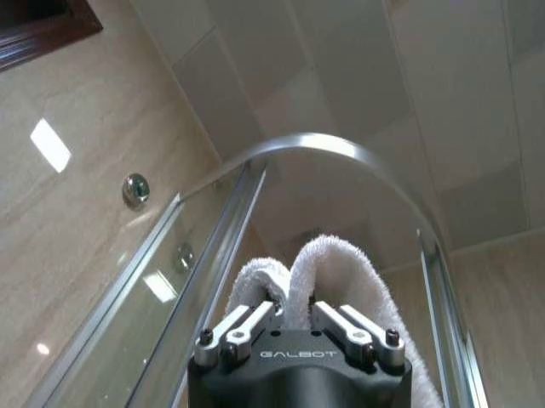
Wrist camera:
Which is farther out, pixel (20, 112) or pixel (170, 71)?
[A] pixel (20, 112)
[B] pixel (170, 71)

B

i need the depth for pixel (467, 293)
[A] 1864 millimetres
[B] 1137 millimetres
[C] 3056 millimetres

B

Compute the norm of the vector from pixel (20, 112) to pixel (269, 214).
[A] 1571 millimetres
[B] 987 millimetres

B

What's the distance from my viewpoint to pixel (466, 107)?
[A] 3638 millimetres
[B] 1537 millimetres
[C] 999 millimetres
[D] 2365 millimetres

C

